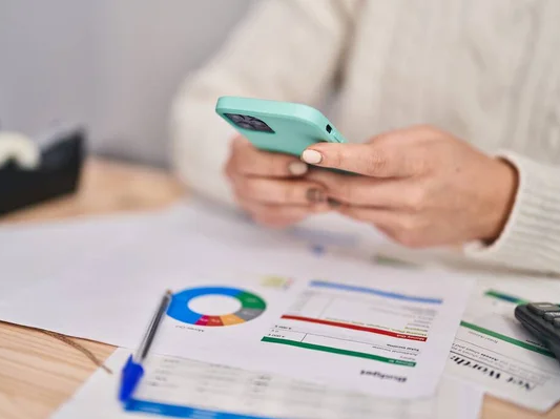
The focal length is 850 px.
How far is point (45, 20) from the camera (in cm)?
121.3
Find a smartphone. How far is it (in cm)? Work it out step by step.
Pixel: (277, 124)
Edge pixels: (216, 109), (345, 139)
Size in pixels = √((345 - 216)² + (139 - 109)²) = 132 px
True size ≈ 9.7 cm
Distance from the camera = focal length × true size / size in pixels = 850 × 9.7 / 132 = 62.5 cm
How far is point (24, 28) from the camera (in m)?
1.237
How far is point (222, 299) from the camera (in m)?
0.698
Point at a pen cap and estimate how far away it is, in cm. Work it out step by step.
Pixel: (129, 379)
Edge pixels: (123, 401), (132, 356)
Size in pixels = √((132 - 123)² + (401 - 356)²) = 46 px
True size ≈ 3.1 cm
Distance from the camera = focal length × true size / size in pixels = 850 × 3.1 / 46 = 57.3 cm
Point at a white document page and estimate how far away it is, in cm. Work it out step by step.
Pixel: (341, 331)
Edge pixels: (159, 343), (458, 321)
Size in pixels = √((458 - 159)² + (343 - 321)²) = 300 px
True size ≈ 22.4 cm
Distance from the camera = focal length × true size / size in pixels = 850 × 22.4 / 300 = 63.5 cm
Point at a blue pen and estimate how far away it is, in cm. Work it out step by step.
Pixel: (142, 352)
Edge pixels: (121, 401), (169, 290)
Size in pixels = √((169 - 121)² + (401 - 290)²) = 121 px
True size ≈ 8.2 cm
Distance from the camera = focal length × true size / size in pixels = 850 × 8.2 / 121 = 57.6 cm
